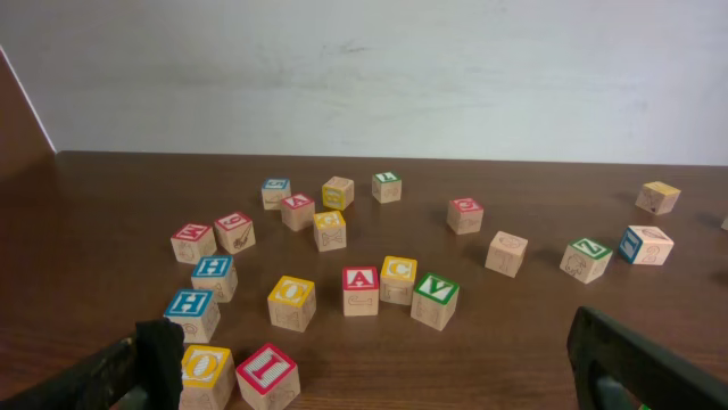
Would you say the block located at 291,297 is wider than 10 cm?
No.

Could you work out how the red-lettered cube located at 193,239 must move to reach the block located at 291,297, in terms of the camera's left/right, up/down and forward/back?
11.0 cm to the right, then 4.1 cm down, then 6.6 cm back.

